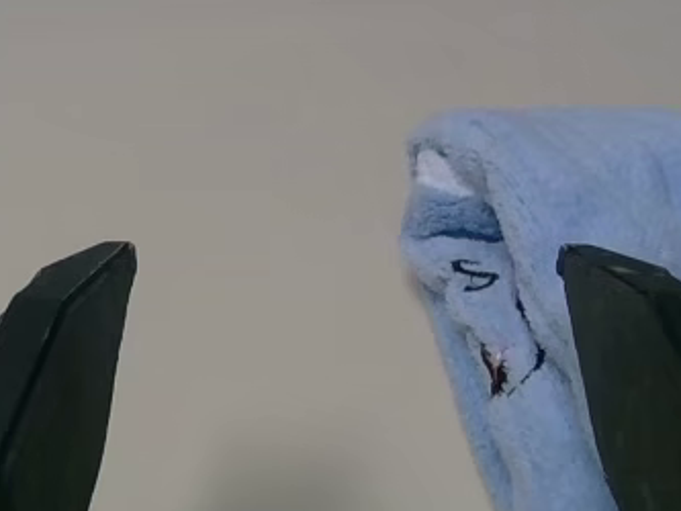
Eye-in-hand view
Query: What's the depth to the spot at (322, 272)?
Result: 22.9 centimeters
Query: Distance from the spot at (301, 501) to the spot at (565, 97)?
Result: 19.7 centimeters
Query: What's the distance from my viewpoint to the spot at (205, 428)?
Result: 18.5 centimeters
Query: So which is further, the spot at (21, 326) or the spot at (301, 501)?
Result: the spot at (301, 501)
Query: Which is farther out, the spot at (350, 84) or the spot at (587, 144)?
Result: the spot at (350, 84)
